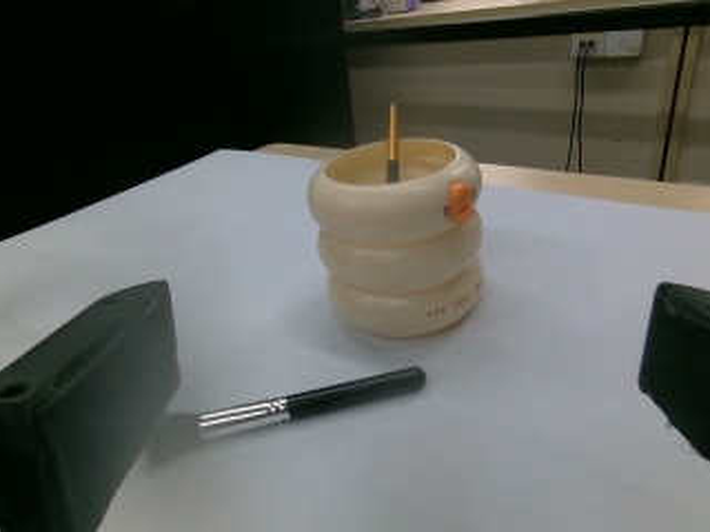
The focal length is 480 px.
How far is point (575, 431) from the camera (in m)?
0.22
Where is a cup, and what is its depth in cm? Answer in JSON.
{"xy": [398, 236], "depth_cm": 25.6}
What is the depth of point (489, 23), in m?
1.09
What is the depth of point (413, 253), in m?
0.27
